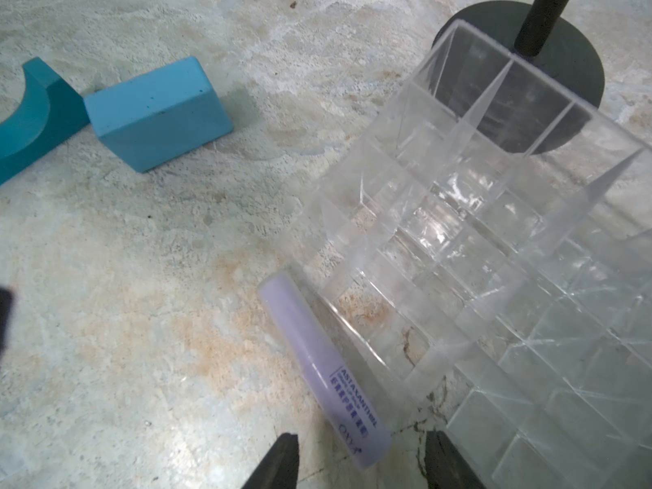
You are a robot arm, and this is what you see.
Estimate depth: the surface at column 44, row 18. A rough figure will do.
The depth of the surface at column 44, row 18 is 18 centimetres.
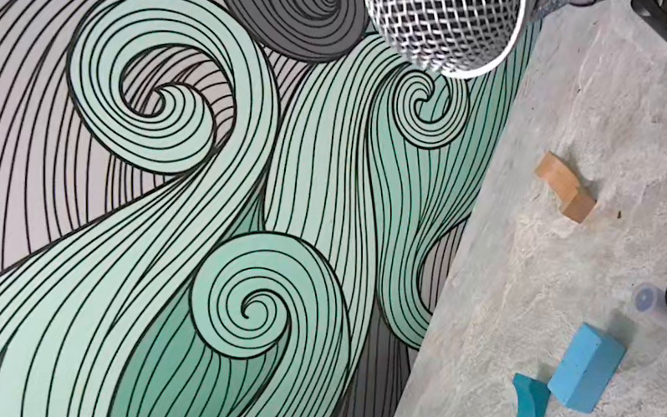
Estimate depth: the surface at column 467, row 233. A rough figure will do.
The depth of the surface at column 467, row 233 is 62 centimetres.
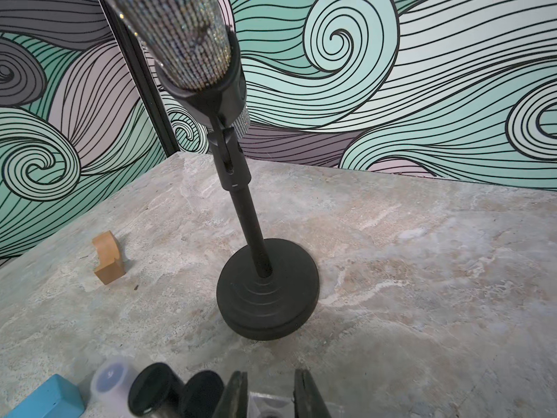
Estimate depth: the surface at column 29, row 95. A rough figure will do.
The depth of the surface at column 29, row 95 is 34 centimetres.
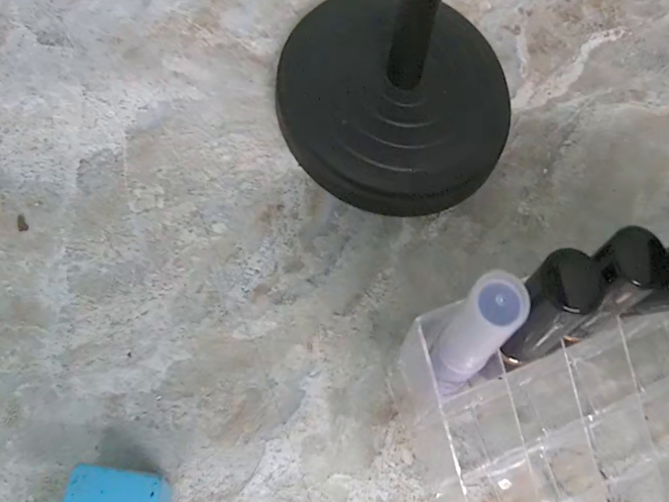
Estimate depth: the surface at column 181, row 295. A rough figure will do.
The depth of the surface at column 181, row 295 is 29 centimetres.
